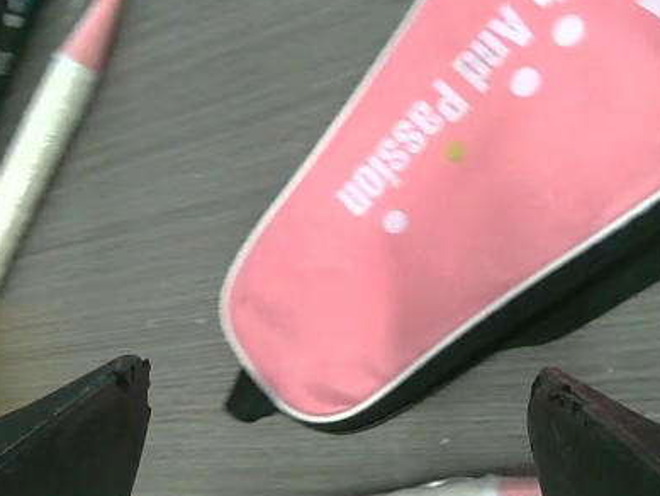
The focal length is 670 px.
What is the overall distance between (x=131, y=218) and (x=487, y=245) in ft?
0.690

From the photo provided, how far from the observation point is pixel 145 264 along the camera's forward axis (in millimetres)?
375

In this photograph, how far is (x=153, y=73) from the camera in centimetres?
38.4

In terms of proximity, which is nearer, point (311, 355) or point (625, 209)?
point (625, 209)

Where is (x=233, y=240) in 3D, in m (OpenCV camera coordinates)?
(-0.050, -0.003, 0.348)

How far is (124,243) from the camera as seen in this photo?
383 mm

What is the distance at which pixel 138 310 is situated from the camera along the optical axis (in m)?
0.374

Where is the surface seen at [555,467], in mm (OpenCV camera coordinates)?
(44, 43, 126)

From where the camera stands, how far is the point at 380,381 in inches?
10.80

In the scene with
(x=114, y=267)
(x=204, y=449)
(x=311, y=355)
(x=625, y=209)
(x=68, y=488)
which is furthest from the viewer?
(x=114, y=267)

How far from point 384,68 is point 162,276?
166mm

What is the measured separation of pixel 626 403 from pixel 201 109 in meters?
0.256

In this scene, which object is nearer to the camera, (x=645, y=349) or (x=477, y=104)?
(x=645, y=349)

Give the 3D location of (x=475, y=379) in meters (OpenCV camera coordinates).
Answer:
(0.063, 0.057, 0.282)

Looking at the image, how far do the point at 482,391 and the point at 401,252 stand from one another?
0.069 meters

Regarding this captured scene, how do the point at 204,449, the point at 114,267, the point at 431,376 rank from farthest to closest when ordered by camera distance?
1. the point at 114,267
2. the point at 204,449
3. the point at 431,376

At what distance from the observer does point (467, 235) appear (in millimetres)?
274

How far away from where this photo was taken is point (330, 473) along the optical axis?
1.016ft

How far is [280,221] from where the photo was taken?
314mm

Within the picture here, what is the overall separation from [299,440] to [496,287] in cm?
12.6

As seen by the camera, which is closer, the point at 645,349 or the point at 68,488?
the point at 68,488

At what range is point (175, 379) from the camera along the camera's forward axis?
35.8 cm

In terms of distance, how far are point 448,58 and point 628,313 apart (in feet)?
0.418
